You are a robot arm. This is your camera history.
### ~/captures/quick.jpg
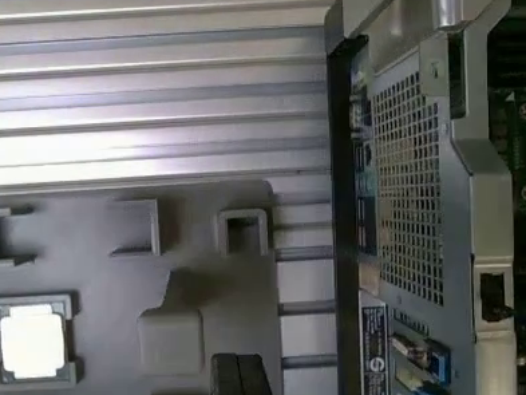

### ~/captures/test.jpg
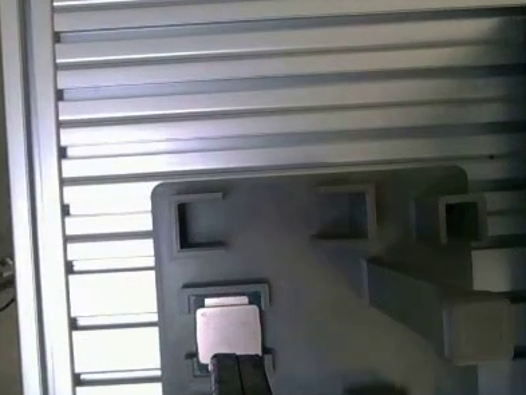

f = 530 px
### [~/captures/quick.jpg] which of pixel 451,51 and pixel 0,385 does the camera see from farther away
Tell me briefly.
pixel 0,385

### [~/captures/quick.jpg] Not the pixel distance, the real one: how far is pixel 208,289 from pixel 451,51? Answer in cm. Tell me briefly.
Estimated: 21.6 cm.

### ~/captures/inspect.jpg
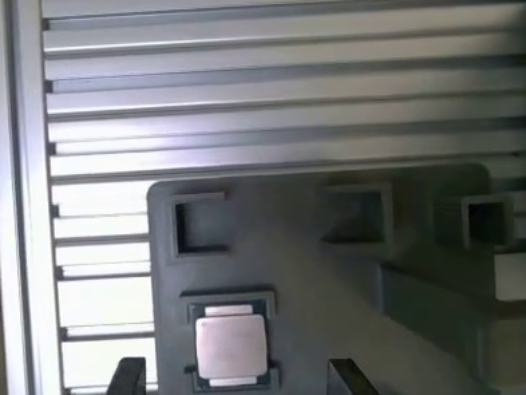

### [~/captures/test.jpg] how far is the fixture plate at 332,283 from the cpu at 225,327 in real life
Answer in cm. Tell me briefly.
Roughly 7.8 cm in a straight line.

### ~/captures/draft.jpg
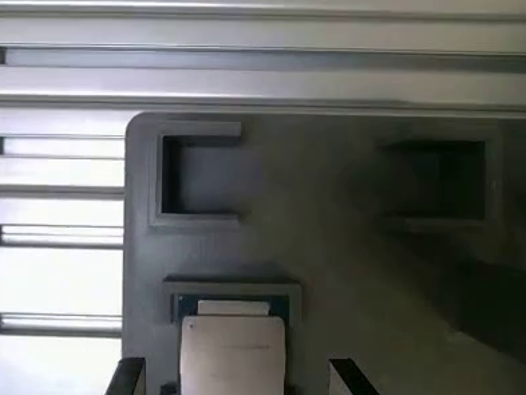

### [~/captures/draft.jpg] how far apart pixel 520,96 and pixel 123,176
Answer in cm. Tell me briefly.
17.4 cm

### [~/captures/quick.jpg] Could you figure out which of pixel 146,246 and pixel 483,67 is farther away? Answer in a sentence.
I'd go with pixel 146,246.

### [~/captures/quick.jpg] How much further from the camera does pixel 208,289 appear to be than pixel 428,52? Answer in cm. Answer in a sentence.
That's about 13.1 cm.

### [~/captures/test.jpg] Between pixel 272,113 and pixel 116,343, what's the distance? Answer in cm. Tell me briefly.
Close to 19.0 cm.

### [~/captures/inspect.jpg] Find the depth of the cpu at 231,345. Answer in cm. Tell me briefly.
Estimated at 30.9 cm.

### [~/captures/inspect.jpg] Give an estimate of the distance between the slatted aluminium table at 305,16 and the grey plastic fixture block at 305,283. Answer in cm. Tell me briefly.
Approximately 16.6 cm.

